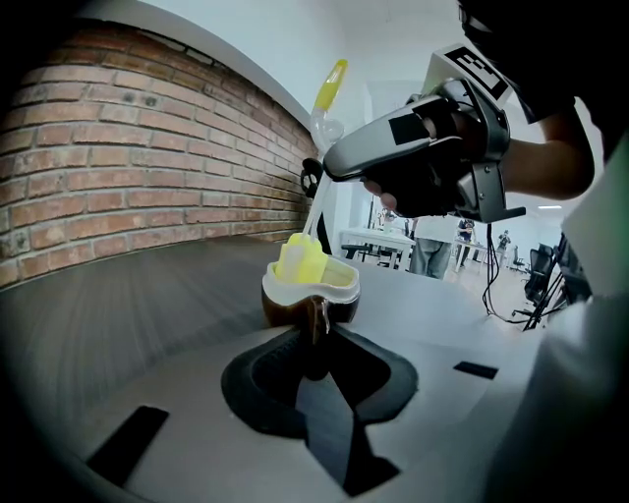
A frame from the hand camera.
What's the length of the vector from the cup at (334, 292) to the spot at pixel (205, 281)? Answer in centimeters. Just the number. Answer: 22.1
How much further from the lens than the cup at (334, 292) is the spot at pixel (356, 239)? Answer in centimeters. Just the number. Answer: 106.6
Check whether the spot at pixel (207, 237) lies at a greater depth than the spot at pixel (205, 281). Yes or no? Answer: yes
